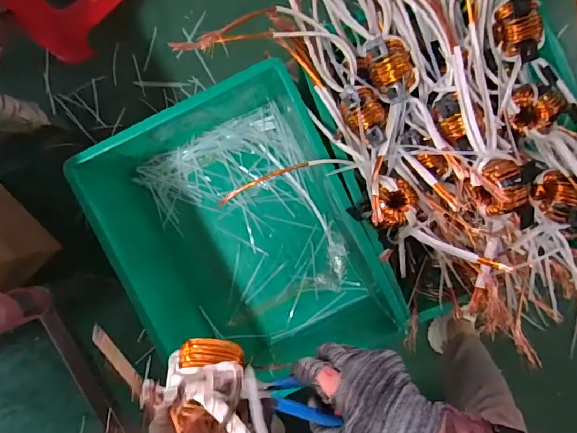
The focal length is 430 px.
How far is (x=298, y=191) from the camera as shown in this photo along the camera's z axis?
3.103 feet

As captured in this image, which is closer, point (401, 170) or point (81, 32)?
point (401, 170)

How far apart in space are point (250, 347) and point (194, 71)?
690 millimetres

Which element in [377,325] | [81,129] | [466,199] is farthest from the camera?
[81,129]

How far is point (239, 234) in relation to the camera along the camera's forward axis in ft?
3.122

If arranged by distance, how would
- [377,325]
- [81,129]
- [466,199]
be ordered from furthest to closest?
1. [81,129]
2. [377,325]
3. [466,199]

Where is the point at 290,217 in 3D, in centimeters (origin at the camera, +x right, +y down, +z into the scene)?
(0.4, 0.2, 95.5)

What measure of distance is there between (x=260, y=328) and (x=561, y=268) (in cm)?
59.8

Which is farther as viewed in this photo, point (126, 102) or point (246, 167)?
point (126, 102)

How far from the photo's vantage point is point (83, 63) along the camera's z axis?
1068mm

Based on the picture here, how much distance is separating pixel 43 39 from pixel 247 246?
2.094 ft

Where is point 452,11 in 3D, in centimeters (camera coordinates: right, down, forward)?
(27.2, -34.0, 70.9)

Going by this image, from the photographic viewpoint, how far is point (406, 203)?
69.1cm

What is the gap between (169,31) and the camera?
1.061 m

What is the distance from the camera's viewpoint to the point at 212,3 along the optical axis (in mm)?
1042

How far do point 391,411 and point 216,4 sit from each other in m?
1.004

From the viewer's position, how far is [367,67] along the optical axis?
2.240 ft

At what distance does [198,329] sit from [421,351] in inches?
22.26

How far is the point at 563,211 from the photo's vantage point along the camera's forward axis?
66.8cm

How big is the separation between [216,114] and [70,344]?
0.636 metres

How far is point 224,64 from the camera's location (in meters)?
1.071

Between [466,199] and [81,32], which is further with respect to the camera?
[81,32]

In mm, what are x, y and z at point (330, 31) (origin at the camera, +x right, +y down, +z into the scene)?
(69, -308, 713)
